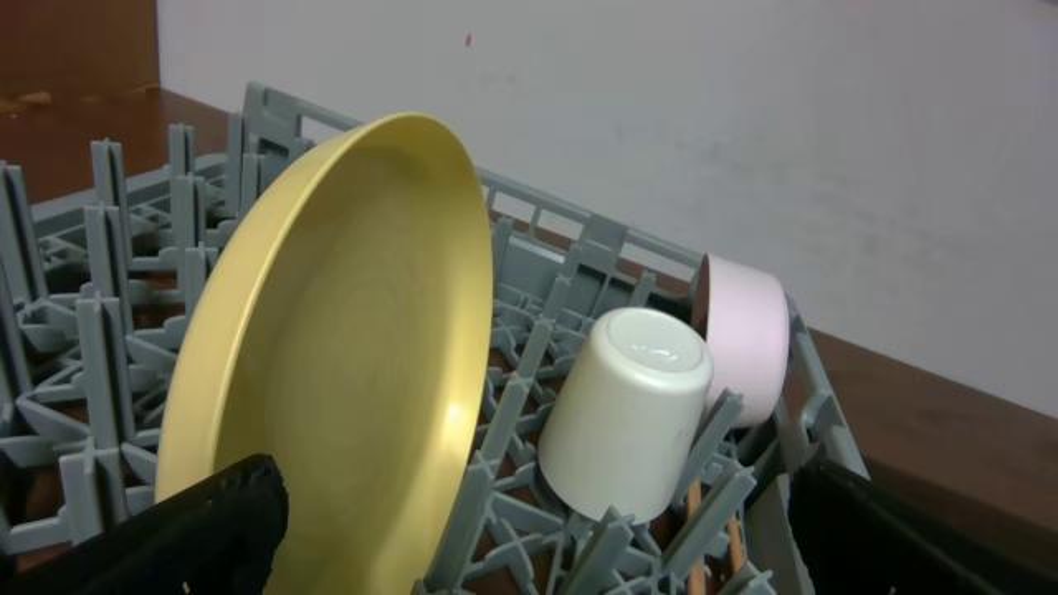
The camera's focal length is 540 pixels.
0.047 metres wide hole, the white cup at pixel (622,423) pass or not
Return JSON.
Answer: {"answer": false}
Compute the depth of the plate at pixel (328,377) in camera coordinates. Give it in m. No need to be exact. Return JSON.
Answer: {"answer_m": 0.18}
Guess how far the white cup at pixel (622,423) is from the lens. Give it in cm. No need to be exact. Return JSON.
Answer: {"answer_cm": 23}
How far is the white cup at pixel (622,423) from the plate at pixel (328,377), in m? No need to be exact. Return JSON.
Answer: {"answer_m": 0.12}
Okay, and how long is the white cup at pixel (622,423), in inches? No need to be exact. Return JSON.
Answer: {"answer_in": 4}
